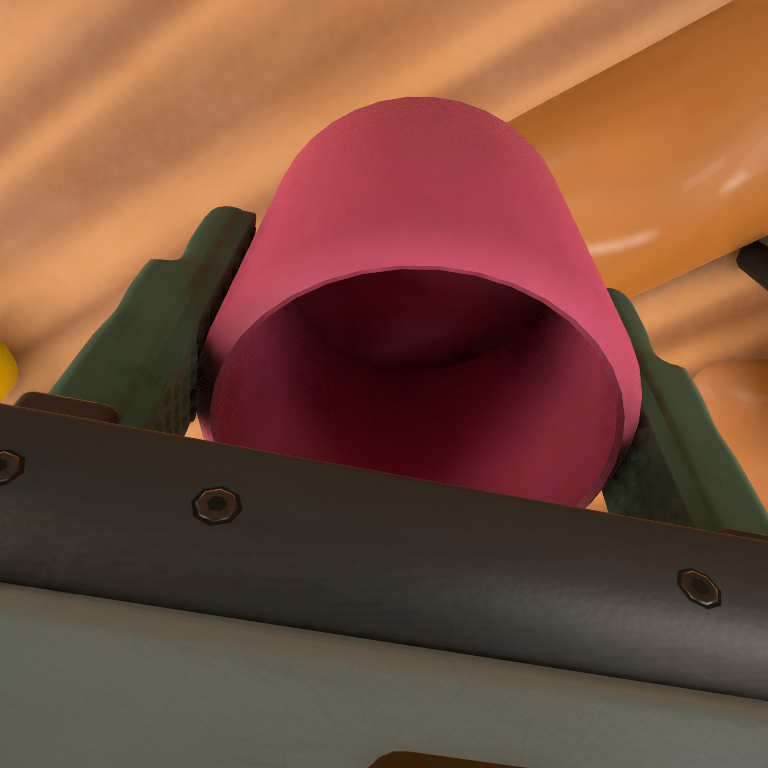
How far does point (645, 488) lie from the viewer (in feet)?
0.344

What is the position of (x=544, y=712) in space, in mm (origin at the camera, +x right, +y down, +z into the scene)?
(13, 27, 50)

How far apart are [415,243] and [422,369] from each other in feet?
0.335

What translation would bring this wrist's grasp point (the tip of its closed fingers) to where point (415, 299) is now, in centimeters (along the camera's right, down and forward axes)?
(0.1, 0.0, 2.2)

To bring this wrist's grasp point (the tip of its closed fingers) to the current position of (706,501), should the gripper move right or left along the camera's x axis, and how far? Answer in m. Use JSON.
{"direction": "right", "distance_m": 0.041}

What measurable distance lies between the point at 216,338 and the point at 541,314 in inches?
3.90

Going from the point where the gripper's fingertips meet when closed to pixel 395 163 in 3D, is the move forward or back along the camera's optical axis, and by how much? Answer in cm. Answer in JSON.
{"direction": "back", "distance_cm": 4.2}

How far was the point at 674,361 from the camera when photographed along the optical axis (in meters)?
0.368

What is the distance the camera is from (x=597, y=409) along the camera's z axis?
124 mm

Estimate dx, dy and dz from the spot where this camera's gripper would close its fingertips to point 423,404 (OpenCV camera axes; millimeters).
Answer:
(3, 30, 25)

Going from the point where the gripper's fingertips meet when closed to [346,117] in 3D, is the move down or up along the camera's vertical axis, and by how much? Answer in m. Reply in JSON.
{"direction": "up", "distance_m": 0.038}

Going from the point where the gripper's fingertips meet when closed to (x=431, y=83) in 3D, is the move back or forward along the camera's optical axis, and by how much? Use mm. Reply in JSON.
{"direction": "forward", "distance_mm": 127}

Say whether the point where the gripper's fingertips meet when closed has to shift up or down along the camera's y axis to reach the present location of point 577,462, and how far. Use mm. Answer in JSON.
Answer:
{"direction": "down", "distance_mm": 40}

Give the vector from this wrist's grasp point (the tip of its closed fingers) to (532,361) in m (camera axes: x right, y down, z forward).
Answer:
(0.031, 0.018, 0.012)

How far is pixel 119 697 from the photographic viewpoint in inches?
1.75

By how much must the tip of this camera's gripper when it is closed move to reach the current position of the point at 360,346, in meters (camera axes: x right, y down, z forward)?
(-0.015, 0.013, 0.033)

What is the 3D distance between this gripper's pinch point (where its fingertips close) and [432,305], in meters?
0.024

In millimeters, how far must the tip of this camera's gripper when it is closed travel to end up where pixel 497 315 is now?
35

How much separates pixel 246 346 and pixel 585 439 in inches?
2.96

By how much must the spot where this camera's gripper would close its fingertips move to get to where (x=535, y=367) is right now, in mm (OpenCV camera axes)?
(31, 20, 9)
